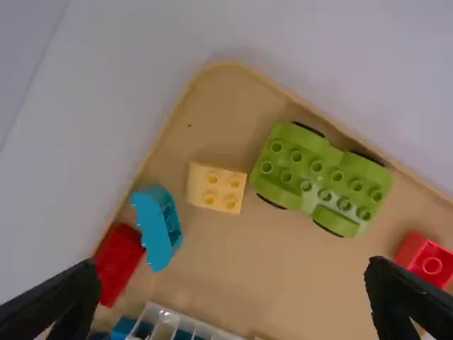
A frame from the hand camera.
How far does the green car at (340, 187) sit from the gripper fingertips? (in millimetres) 139 mm, roughly.
How far does the small pale yellow block at (214, 188) sit from the gripper fingertips? (in millimetres) 127 mm, roughly.
How far does the blue curved block at (158, 221) sit from the gripper fingertips? (in millimetres) 133 mm, roughly.
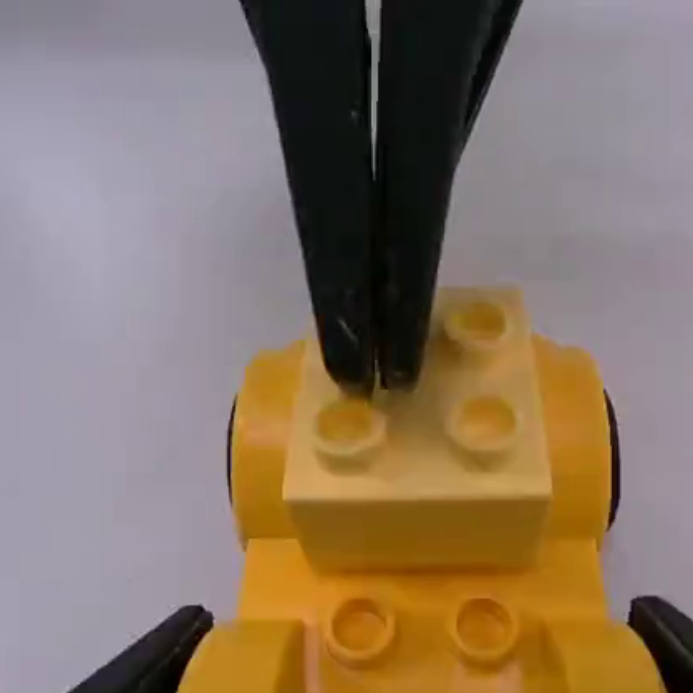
How far does the light yellow block at (430, 479) sit from the gripper fingertips? (in millimetres) 30 mm, roughly.
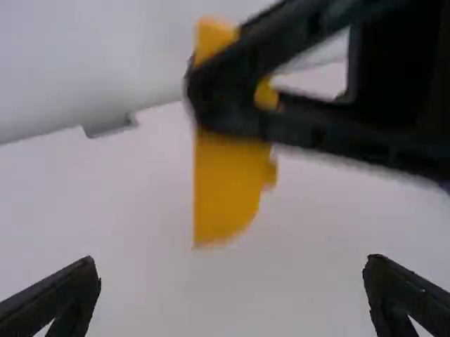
How far does the yellow block at (233, 168) sit from the gripper fingertips? (in millimetres) 40 mm, roughly.
